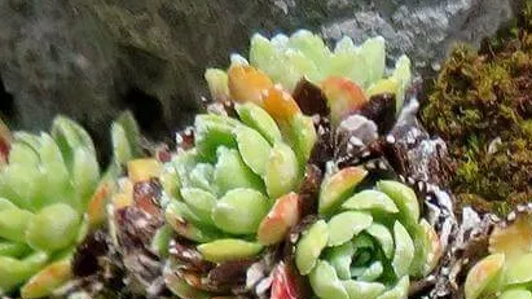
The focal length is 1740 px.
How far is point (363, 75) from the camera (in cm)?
13.3
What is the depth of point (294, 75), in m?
0.133
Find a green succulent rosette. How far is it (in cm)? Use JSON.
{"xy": [22, 216], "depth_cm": 14.0}
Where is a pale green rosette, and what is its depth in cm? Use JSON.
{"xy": [319, 62], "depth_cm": 13.4}
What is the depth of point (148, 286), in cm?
13.8
